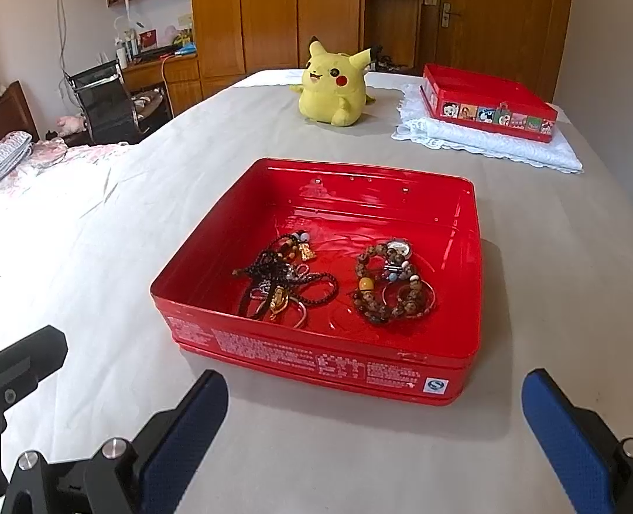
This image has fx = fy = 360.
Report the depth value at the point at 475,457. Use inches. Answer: 8.0 in
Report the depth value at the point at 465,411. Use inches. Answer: 9.1 in
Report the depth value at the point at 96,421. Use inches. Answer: 9.6 in
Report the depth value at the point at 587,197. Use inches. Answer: 17.5 in
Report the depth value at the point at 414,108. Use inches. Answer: 25.8 in
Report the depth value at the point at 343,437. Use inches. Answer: 9.0 in
